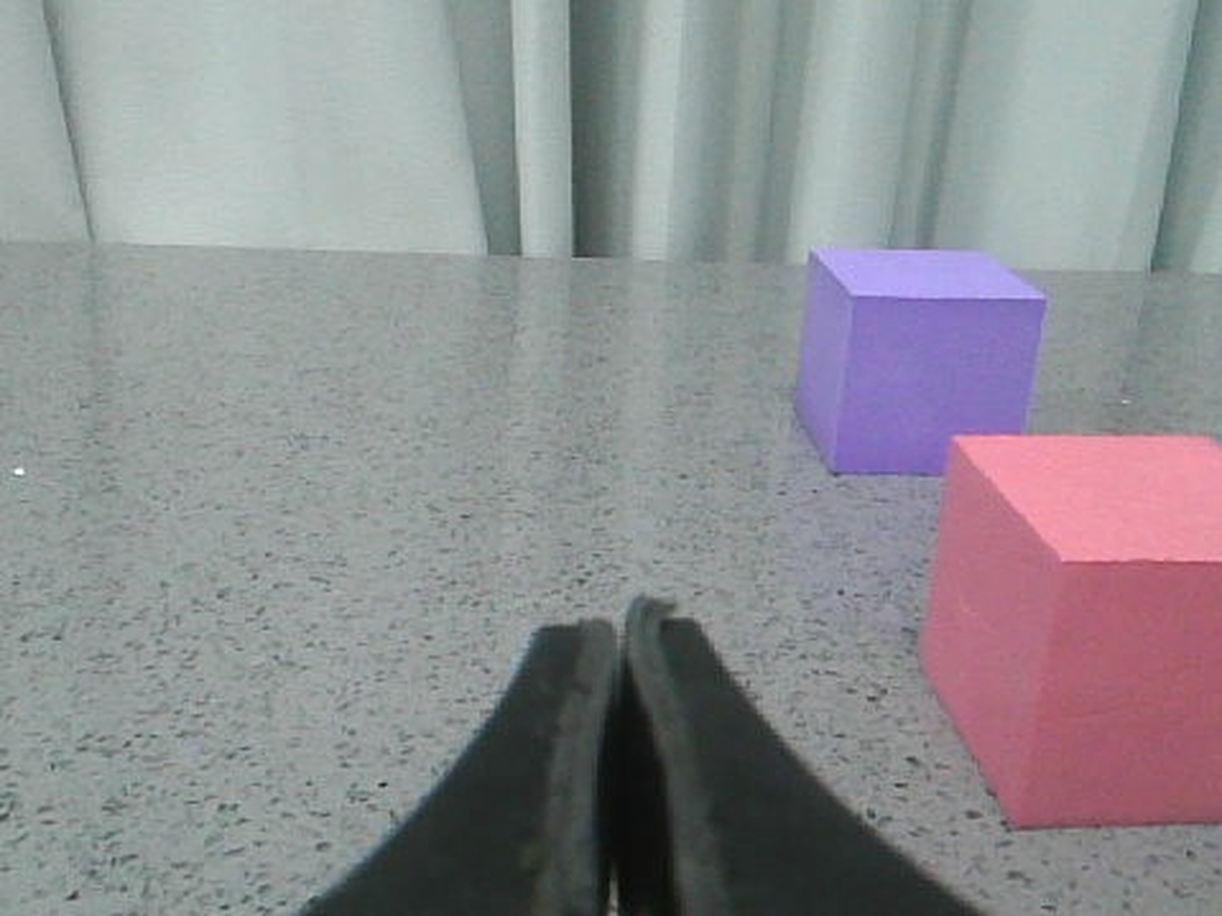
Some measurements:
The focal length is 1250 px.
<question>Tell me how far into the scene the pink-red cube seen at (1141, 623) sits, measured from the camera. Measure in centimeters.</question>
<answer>23.1 cm</answer>
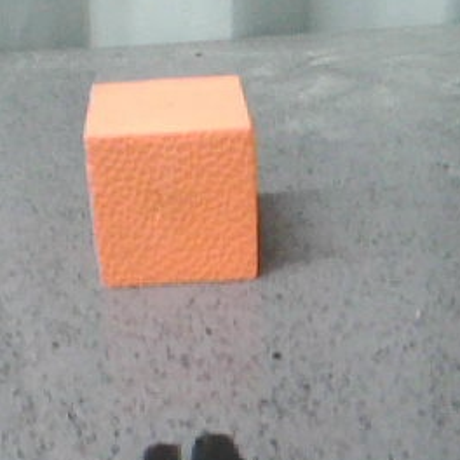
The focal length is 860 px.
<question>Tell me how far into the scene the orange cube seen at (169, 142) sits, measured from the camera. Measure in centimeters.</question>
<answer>29.5 cm</answer>
